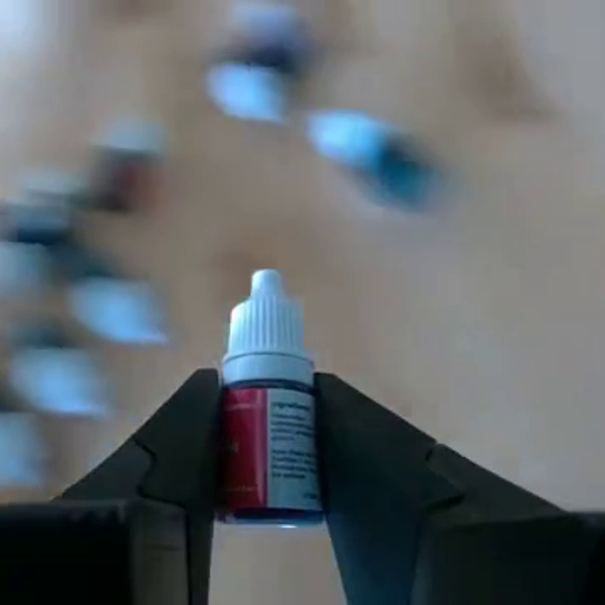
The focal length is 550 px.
Input: Give an estimate of the overall length of the bottle @ 269,489.
A. 8.1 cm B. 4.7 cm C. 2.7 cm
Output: B
Input: how wide would u say the bottle @ 269,489 is
Output: 1.5 cm
Input: camera to the bottle @ 269,489 distance pls
A. 4.9 cm B. 8.4 cm
Output: B
